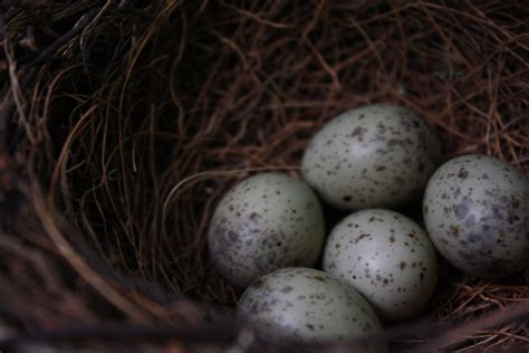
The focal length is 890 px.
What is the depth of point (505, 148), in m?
0.172
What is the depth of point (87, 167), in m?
0.153
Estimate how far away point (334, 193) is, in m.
0.169
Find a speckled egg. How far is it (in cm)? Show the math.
Location: (372, 158)
Opposite edges: (303, 172), (439, 143)
Apparent span = √((439 - 303)² + (172 - 143)²) = 139 px
True span ≈ 2.6 cm
Depth = focal length × true span / apparent span = 890 × 2.6 / 139 = 16.6 cm
